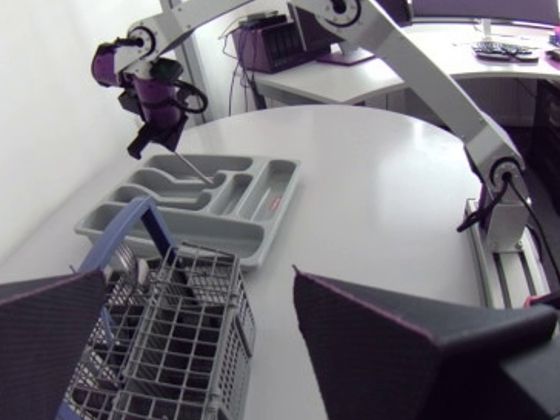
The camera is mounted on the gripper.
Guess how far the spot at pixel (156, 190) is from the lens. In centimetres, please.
71.6
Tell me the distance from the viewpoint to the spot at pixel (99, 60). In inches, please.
15.6
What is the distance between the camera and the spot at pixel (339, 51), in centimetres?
149.2
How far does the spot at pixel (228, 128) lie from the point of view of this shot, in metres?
0.966
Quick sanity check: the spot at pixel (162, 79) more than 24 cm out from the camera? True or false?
true
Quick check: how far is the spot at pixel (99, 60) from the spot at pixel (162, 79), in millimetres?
94
